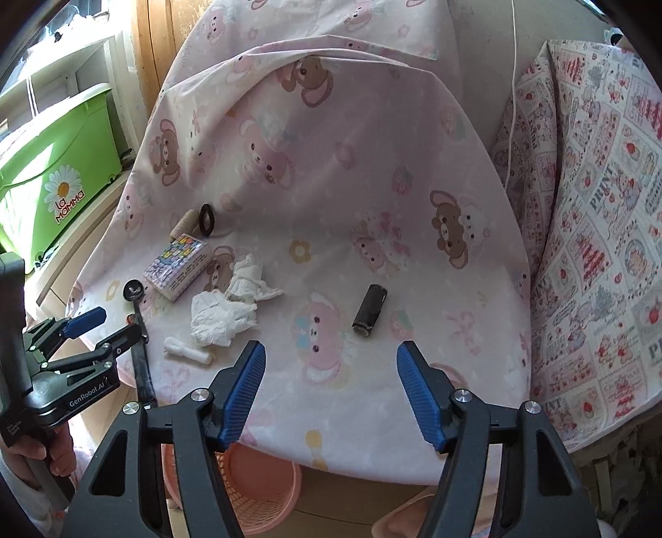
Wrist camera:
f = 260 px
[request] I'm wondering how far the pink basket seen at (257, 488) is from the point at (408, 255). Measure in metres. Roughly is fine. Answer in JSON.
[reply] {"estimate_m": 0.58}
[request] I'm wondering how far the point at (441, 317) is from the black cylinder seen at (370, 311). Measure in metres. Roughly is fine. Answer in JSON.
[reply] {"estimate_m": 0.07}
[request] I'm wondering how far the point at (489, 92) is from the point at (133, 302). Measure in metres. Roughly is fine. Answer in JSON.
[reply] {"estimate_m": 0.56}
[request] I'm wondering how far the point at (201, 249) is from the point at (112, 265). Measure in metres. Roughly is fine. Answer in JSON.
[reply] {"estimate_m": 0.18}
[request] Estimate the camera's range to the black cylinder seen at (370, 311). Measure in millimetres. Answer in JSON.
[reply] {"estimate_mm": 216}
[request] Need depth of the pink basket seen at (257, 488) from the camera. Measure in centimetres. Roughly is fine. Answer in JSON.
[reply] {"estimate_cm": 41}
